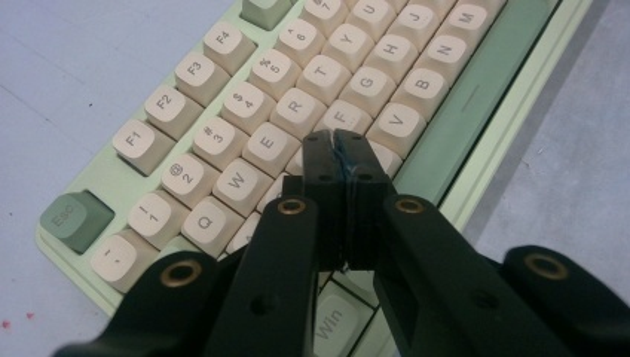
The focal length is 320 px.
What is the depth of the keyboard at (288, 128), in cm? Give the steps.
Real size ≈ 20.4 cm
Endpoints: (75, 180), (554, 64)
Apparent size = √((554 - 75)² + (180 - 64)²) = 493 px
Distance from the camera = focal length × real size / apparent size = 320 × 20.4 / 493 = 13.2 cm
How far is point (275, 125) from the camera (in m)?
0.131
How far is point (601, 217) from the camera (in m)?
0.124
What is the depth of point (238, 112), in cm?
12.8
